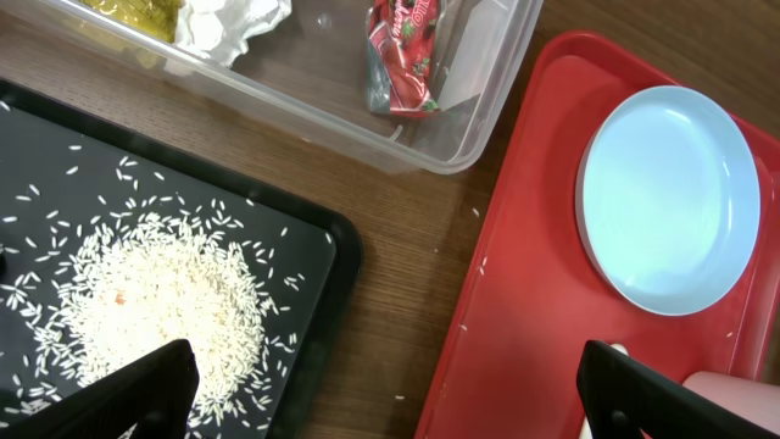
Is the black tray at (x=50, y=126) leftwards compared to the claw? yep
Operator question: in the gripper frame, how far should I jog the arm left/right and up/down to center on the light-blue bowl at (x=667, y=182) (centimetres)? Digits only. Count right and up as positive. [23.8, -4.6]
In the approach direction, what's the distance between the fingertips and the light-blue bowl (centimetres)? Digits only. 24.7
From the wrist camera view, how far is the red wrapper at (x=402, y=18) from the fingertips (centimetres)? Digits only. 22.2
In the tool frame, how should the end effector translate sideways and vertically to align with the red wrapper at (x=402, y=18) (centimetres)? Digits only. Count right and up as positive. [0.8, 7.7]
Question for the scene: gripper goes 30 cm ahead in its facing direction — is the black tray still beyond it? nope
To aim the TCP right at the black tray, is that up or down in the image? up
